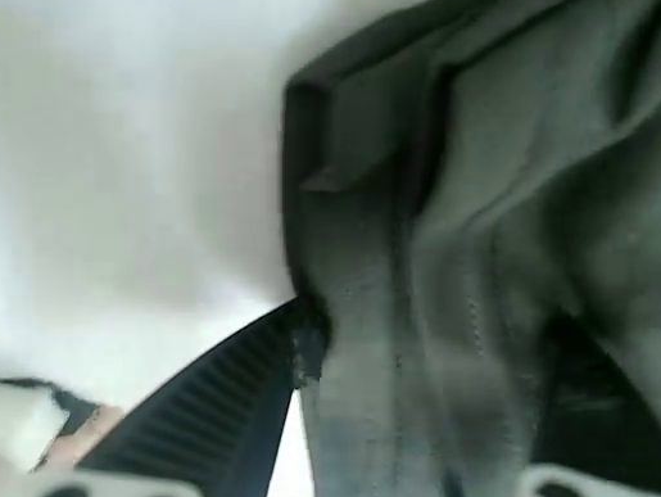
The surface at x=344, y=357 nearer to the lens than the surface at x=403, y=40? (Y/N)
N

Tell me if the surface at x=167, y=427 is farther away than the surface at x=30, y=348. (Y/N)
N

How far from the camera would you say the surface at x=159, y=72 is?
approx. 9.7 centimetres

